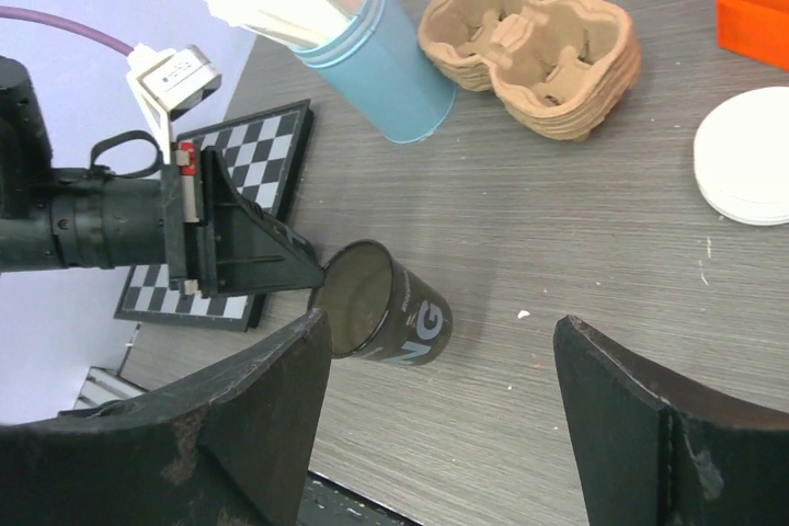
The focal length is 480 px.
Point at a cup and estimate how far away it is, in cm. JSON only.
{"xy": [390, 318], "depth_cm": 31.8}
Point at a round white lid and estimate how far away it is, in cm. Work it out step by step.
Position in the image: (777, 137)
Opposite edges: (776, 87), (776, 224)
Size in the image = 224 - 87 = 137 px
Real size ≈ 9.5 cm
Distance from the camera = focal length × real size / size in the image = 480 × 9.5 / 137 = 33.3 cm
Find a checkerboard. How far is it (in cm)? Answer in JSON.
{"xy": [261, 141], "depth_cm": 65.3}
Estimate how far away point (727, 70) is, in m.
0.390
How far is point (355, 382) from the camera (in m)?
0.474
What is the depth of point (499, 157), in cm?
47.5
